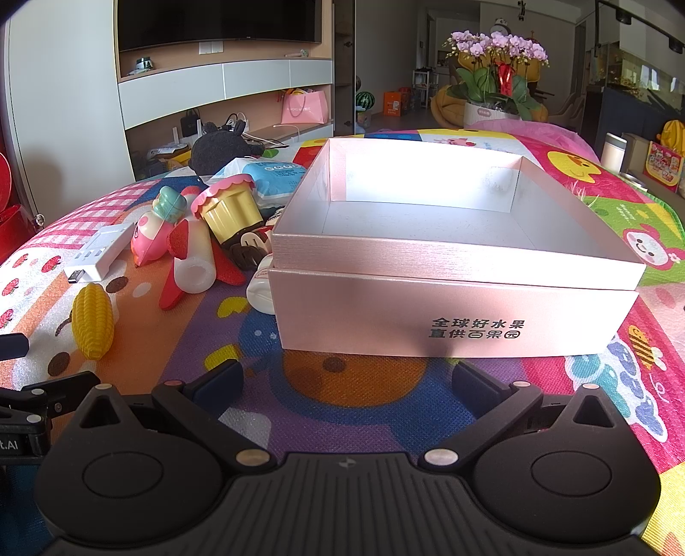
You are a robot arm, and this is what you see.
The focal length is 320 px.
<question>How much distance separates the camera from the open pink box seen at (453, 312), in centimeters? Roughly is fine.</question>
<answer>14 cm</answer>
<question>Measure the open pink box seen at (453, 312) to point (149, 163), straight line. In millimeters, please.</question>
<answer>1458 mm</answer>
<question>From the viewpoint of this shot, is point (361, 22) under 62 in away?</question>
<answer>no</answer>
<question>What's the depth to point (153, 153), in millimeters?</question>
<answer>1162 mm</answer>
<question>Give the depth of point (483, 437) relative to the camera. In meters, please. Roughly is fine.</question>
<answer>0.06 m</answer>
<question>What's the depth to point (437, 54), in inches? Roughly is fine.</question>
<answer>168 in</answer>
